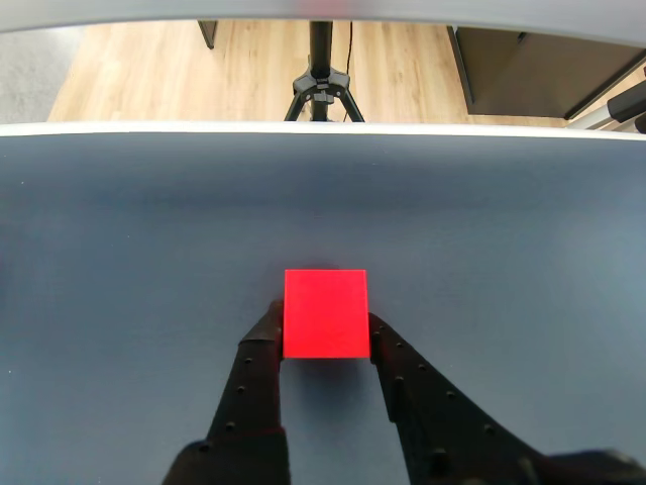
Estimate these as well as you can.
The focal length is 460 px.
pixel of the dark table:
<121, 253>
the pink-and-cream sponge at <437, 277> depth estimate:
Not visible.
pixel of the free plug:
Not in the image.
